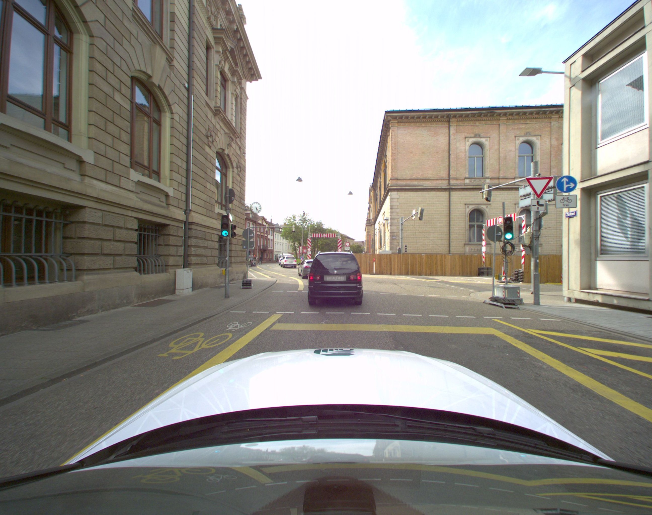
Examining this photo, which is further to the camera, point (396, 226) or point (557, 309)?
point (396, 226)

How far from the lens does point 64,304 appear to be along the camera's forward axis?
216 inches

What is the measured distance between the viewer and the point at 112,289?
22.2 ft

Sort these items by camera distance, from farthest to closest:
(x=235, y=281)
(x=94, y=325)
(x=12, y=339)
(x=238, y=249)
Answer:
1. (x=238, y=249)
2. (x=235, y=281)
3. (x=94, y=325)
4. (x=12, y=339)

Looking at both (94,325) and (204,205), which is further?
(204,205)

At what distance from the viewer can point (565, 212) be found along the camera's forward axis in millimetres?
8813

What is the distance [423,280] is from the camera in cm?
1772

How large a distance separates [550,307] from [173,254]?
44.0ft

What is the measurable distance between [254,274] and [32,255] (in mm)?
17393

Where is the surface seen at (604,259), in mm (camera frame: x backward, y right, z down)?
(-7898, 8853, 122)

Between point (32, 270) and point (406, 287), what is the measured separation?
13629mm

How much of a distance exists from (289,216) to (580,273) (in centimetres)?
5661

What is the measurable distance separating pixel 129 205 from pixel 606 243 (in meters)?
15.0

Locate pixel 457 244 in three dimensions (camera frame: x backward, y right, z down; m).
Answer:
(-27.57, 14.32, -1.30)

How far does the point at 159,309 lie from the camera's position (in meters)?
6.95

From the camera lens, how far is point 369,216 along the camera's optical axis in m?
58.8

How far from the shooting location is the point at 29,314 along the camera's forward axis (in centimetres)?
484

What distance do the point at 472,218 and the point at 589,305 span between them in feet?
72.7

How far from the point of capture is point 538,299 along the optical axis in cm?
952

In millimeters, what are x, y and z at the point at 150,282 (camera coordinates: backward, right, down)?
(-8174, -6028, 872)

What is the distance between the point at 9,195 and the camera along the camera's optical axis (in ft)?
16.0

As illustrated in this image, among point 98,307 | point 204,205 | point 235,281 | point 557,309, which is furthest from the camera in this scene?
point 235,281
